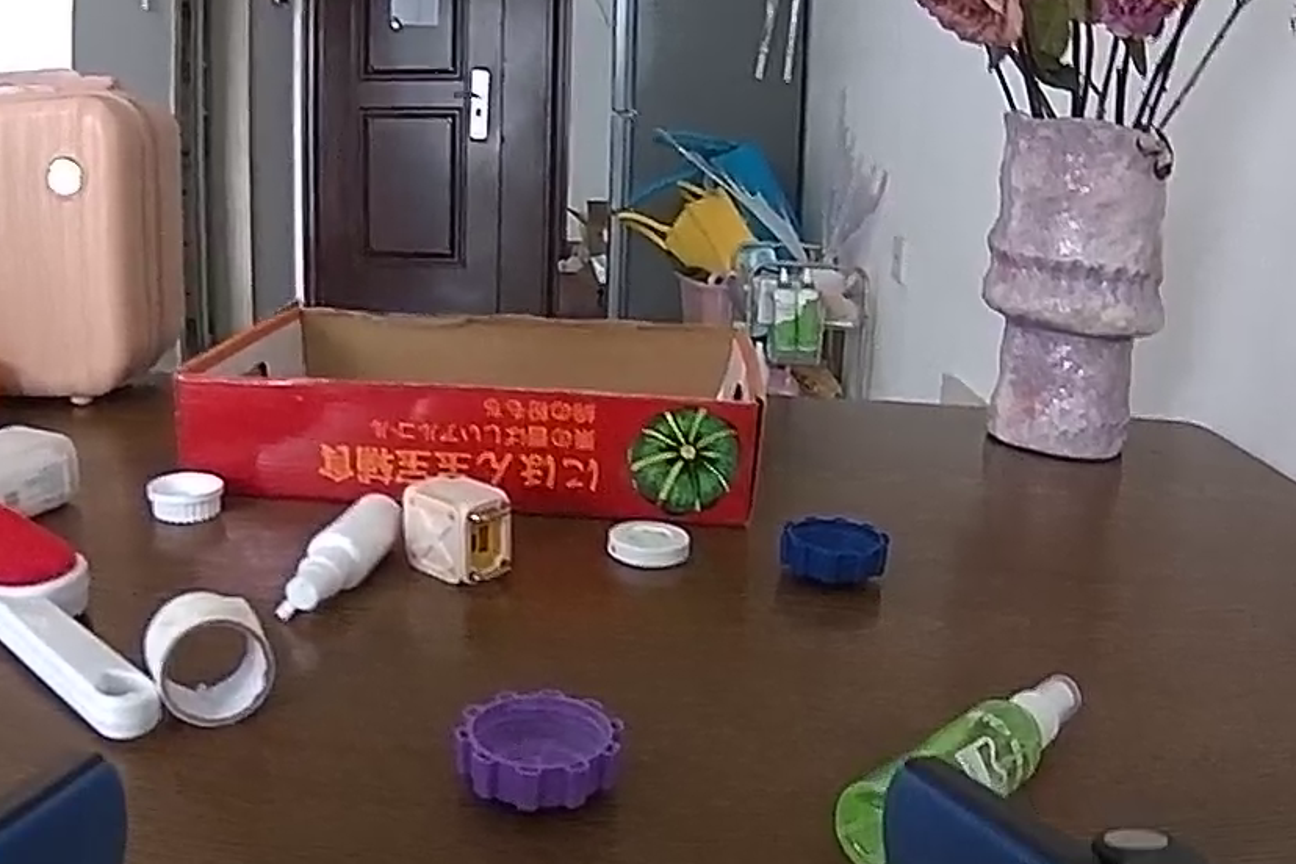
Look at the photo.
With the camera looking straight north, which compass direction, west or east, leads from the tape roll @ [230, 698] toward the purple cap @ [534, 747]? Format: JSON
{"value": "east"}

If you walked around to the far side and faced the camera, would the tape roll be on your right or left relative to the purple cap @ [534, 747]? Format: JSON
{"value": "right"}

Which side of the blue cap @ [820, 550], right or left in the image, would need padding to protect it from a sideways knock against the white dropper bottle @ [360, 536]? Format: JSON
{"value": "left"}

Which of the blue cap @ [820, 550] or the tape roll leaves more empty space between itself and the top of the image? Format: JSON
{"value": "the tape roll"}

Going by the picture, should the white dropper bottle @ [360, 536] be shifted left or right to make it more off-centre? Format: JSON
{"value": "left"}

